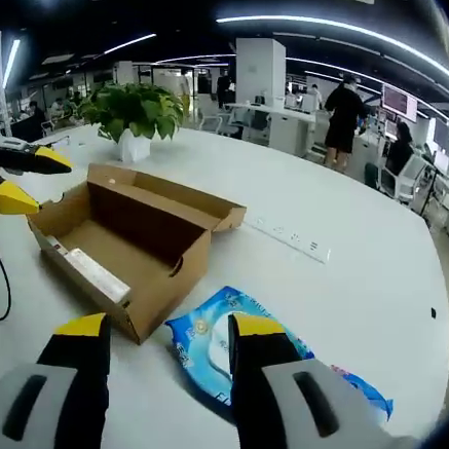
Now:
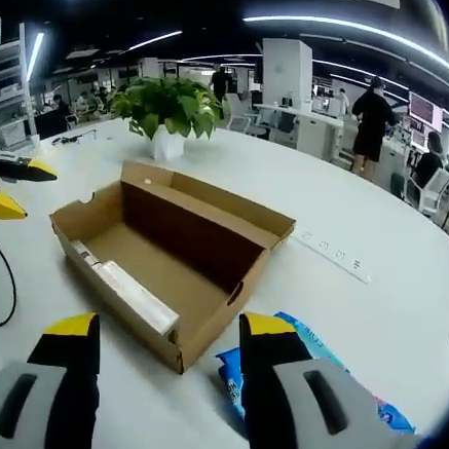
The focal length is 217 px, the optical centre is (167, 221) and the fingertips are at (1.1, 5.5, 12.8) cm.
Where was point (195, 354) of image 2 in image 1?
[147, 323]
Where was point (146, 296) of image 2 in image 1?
[106, 275]
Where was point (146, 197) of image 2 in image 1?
[110, 195]
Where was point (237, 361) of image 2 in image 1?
[183, 327]
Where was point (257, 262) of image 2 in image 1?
[198, 241]
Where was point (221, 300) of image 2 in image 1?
[165, 273]
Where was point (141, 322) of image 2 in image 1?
[99, 294]
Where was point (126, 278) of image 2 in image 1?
[90, 262]
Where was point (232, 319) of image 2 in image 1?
[183, 295]
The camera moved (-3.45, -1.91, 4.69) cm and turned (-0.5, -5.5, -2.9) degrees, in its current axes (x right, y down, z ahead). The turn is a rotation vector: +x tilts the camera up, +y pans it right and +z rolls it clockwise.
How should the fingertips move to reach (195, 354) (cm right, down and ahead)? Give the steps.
Same point in image 1: (147, 323)
Lens distortion: too large to triangulate
Depth by eye: about 19.1 cm
Right of the camera: about 2.9 cm
Down from the camera: about 13.8 cm
Offset = (right, down, depth) - fingertips = (2.9, 13.8, 19.1) - (1.1, 5.5, 12.8) = (1.8, 8.3, 6.3) cm
Is that point where the fingertips would close? no
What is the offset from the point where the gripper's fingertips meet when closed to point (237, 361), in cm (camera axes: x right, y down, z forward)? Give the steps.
Same point in image 1: (183, 327)
Lens distortion: too large to triangulate
Depth by eye: about 16.4 cm
Right of the camera: about 6.6 cm
Down from the camera: about 13.1 cm
Offset = (right, down, depth) - fingertips = (6.6, 13.1, 16.4) - (1.1, 5.5, 12.8) = (5.5, 7.6, 3.6) cm
Is that point where the fingertips would close? no
